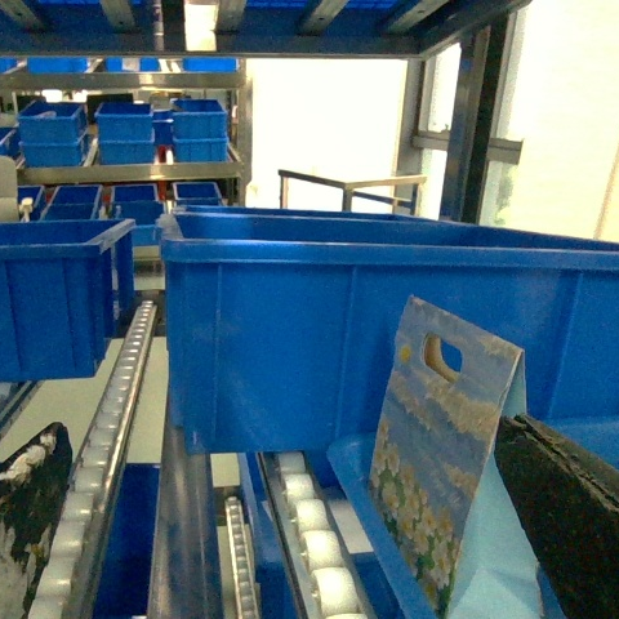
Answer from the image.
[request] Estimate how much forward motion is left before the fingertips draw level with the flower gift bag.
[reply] 0.11 m
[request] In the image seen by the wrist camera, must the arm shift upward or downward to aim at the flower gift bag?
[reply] Down
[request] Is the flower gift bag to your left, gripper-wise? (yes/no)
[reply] No
